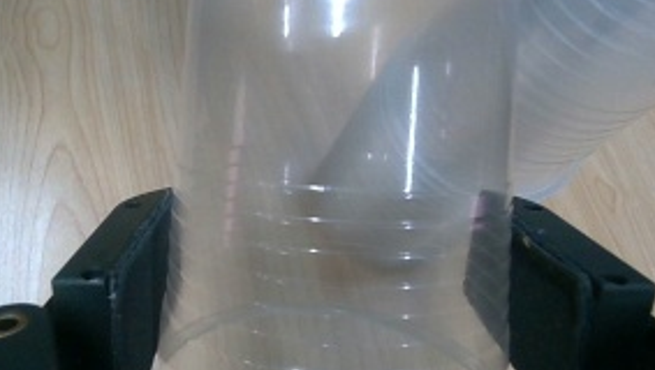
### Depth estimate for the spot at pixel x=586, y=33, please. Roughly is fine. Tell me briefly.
About 11 cm from the camera.

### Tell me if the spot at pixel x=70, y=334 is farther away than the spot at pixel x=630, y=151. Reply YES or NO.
NO

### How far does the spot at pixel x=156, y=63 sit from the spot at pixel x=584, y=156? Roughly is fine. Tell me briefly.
Best guess: 19 cm.

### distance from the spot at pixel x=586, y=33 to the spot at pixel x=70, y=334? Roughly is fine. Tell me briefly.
That's roughly 11 cm.

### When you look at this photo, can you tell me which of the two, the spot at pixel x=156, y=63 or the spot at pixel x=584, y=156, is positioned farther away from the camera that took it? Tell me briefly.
The spot at pixel x=156, y=63, I'd say.

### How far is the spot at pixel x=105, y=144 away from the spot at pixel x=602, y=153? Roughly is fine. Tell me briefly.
Close to 27 cm.

